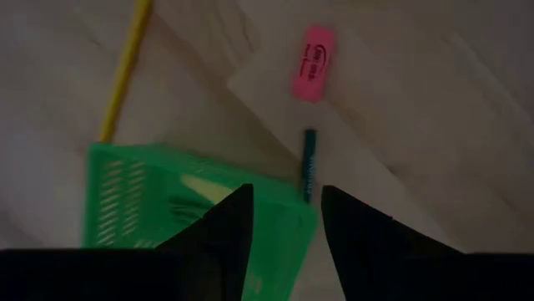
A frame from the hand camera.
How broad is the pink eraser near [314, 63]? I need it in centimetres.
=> About 2.1 centimetres, judging by the image.
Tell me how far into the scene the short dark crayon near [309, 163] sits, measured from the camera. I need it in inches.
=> That's 8.5 inches.
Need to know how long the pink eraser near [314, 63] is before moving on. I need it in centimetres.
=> About 5.2 centimetres.
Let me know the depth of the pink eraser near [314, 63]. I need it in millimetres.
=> Roughly 196 millimetres.
